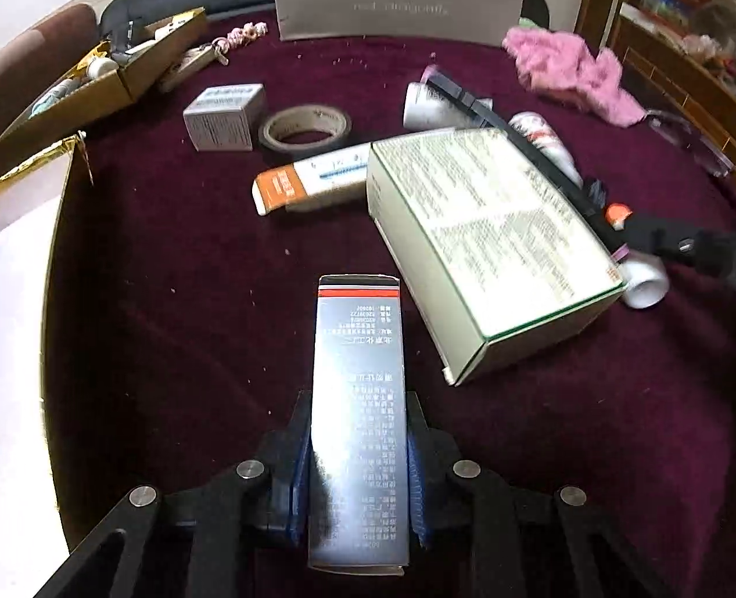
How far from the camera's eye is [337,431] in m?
0.10

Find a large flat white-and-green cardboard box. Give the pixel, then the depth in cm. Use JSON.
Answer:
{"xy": [487, 240], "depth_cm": 11.9}

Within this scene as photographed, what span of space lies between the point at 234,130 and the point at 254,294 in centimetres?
12.0

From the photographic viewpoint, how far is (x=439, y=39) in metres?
0.35

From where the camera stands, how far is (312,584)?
93 millimetres

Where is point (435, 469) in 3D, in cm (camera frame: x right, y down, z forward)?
(1.7, 4.1, 7.9)

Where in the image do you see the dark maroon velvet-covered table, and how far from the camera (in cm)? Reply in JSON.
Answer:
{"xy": [185, 263], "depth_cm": 16.3}

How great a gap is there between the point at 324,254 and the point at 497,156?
0.303ft

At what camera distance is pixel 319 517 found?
3.24 inches

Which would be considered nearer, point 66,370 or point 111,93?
point 66,370

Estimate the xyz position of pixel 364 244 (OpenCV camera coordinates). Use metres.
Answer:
(-0.002, -0.026, 0.170)

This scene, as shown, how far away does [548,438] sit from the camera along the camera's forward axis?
12.2 centimetres

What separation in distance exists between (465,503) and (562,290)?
0.250 ft

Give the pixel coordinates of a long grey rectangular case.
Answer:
[398,3]

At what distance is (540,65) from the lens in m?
0.30

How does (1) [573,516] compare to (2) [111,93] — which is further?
(2) [111,93]

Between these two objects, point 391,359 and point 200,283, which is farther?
point 200,283

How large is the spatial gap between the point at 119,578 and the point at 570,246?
6.31 inches

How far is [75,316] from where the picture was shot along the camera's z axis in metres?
0.14

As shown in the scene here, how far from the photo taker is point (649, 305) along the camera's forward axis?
0.486 feet
